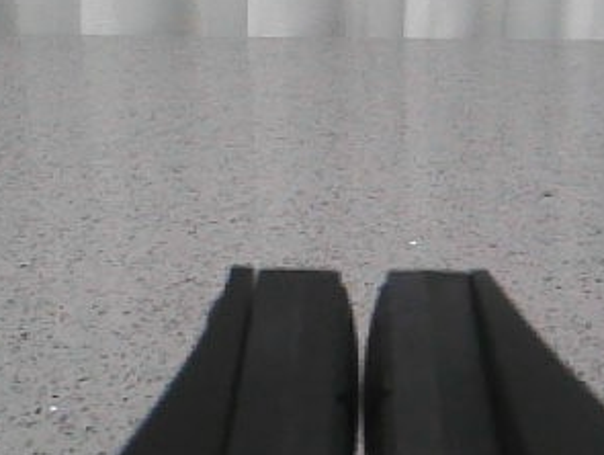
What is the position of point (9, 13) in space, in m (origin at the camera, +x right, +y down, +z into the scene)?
(-0.236, -0.173, 0.814)

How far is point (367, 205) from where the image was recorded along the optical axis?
46.0 centimetres

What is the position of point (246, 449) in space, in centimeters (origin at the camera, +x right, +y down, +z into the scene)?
(-0.4, 1.8, 8.6)

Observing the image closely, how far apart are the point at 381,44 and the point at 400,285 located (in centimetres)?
66.9

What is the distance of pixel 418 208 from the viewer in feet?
1.50

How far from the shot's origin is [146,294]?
38.5cm

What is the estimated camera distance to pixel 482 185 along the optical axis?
48.2 centimetres

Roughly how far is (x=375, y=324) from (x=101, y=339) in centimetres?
25.9

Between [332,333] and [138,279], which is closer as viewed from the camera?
[332,333]

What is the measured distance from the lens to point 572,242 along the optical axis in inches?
16.55

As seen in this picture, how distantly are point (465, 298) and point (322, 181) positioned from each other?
14.93 inches

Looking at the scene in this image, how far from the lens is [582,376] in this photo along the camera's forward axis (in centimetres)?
32.6

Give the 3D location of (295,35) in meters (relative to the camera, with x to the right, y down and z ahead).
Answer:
(-0.005, -0.153, 0.794)

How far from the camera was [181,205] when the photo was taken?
18.34 inches

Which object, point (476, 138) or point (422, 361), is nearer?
point (422, 361)

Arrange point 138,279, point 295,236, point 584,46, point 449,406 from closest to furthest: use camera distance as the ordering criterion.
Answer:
point 449,406 → point 138,279 → point 295,236 → point 584,46

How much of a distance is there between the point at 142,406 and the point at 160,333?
4.4cm

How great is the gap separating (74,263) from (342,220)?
11.5cm

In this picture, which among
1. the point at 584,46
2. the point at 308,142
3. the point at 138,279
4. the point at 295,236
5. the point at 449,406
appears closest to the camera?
the point at 449,406

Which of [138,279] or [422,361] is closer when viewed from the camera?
[422,361]

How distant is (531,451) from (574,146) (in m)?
0.48

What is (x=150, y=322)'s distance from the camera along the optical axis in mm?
365

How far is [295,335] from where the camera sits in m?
0.10
